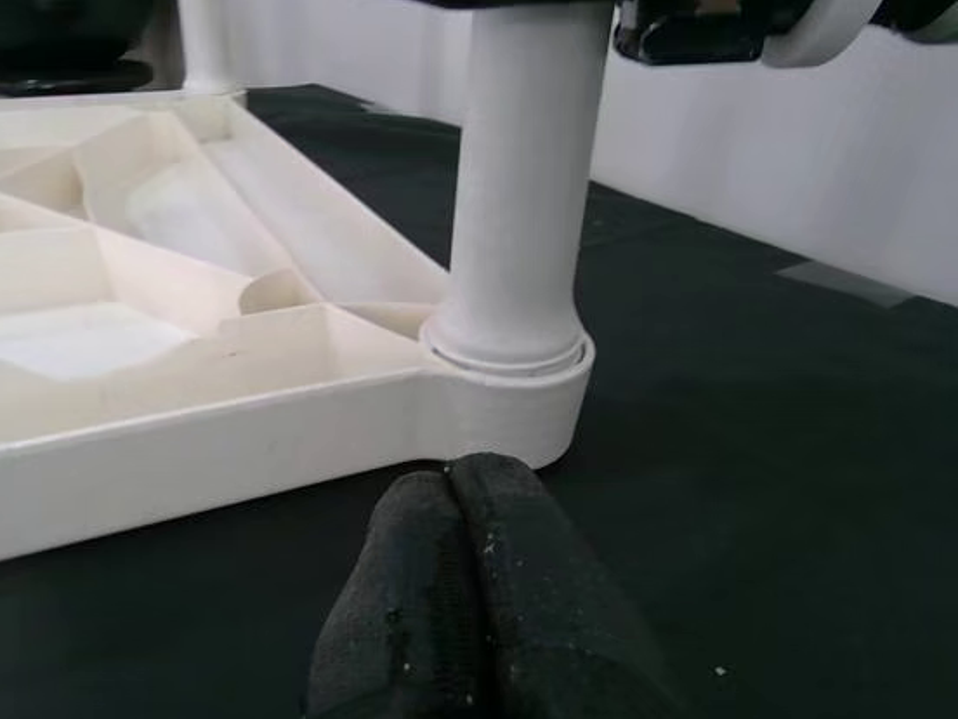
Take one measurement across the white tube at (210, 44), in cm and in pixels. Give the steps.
Actual span: about 3.3 cm
Endpoints: (183, 46), (226, 43)
Apparent span = sqrt((226 - 183)^2 + (46 - 43)^2) = 43 px
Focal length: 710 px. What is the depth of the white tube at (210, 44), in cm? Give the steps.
Distance from the camera = focal length * actual span / apparent span = 710 * 3.3 / 43 = 54.5 cm
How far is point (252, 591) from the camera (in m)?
0.179
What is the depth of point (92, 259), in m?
0.274
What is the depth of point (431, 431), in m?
0.209
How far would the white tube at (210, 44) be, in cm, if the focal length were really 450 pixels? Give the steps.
Distance from the camera = focal length * actual span / apparent span = 450 * 3.3 / 43 = 34.5 cm
